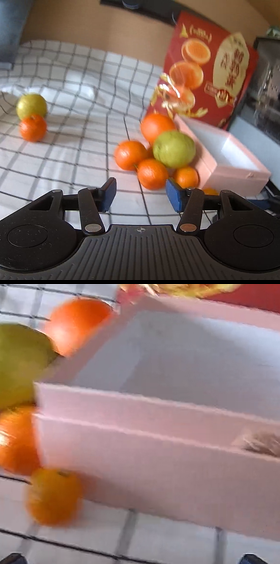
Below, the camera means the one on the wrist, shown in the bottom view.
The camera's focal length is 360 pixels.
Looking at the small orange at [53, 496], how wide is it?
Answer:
~2.9cm
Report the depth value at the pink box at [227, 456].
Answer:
~15.5cm
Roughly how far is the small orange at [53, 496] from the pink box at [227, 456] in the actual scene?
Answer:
~8.4cm
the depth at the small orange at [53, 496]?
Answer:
~17.3cm
